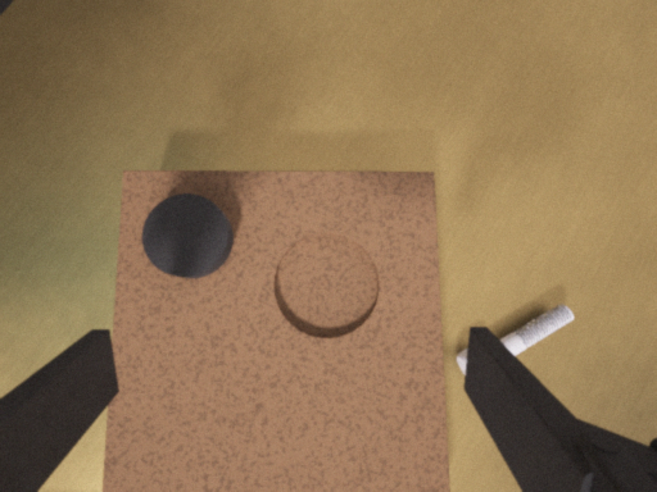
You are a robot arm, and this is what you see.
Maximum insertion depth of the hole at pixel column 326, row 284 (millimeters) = 5
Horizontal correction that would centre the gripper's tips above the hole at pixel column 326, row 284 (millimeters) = 29
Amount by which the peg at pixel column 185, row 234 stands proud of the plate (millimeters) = 12
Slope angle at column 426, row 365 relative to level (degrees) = 0
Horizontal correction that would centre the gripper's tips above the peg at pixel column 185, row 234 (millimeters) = 65
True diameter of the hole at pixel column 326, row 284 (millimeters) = 47
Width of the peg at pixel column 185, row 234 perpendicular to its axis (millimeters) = 35
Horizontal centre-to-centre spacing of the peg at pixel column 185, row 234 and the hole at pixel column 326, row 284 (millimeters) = 62
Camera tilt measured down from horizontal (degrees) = 81
